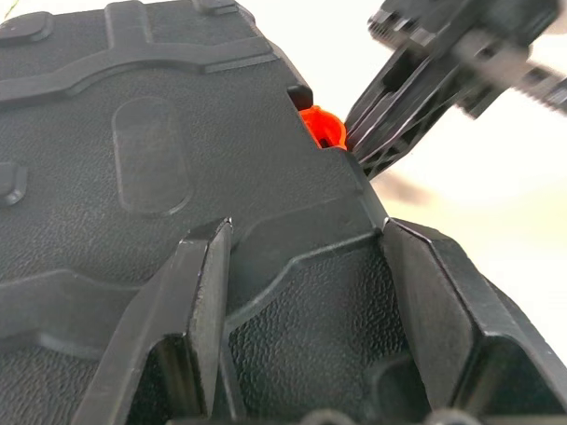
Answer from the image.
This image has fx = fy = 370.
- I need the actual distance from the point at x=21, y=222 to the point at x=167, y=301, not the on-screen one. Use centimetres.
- 7.4 centimetres
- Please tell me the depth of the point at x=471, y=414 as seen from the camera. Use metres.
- 0.067 metres
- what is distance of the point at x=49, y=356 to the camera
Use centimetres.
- 8.9 centimetres
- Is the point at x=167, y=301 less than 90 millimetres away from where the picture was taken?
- yes
